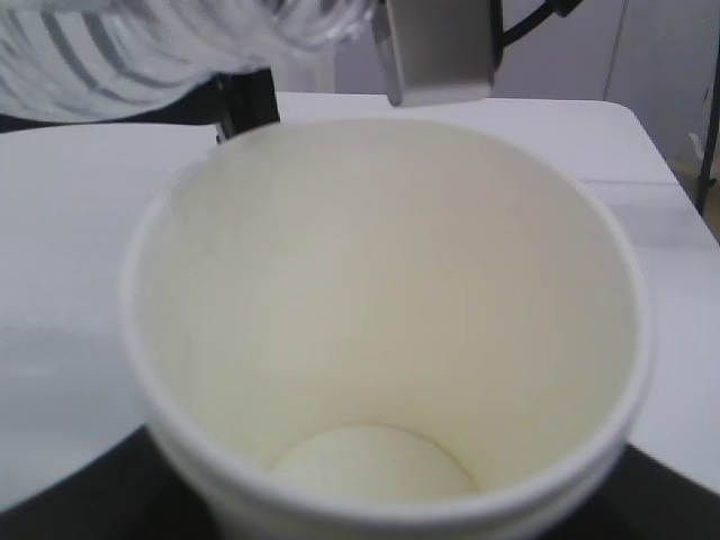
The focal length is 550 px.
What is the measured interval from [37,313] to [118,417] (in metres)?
0.10

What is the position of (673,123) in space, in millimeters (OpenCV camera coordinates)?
(840, -345, 1499)

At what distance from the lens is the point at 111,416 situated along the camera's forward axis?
23.0 centimetres

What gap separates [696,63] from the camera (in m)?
1.39

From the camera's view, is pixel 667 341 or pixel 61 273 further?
pixel 61 273

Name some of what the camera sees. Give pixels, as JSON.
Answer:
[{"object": "cup", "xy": [383, 326]}]

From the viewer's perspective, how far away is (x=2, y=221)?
0.37 metres

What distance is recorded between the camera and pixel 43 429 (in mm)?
226

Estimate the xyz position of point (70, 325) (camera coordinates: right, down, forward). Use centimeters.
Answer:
(-14.5, 3.7, 27.9)

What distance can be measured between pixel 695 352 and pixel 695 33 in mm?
1395

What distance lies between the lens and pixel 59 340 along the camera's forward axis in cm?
27.0

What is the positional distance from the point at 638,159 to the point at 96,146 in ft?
1.43

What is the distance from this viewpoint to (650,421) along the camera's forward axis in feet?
0.73

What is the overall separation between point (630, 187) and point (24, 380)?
37.8 cm

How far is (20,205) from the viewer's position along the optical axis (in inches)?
15.19

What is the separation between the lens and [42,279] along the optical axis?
12.29 inches

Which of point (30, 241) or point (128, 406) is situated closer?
point (128, 406)
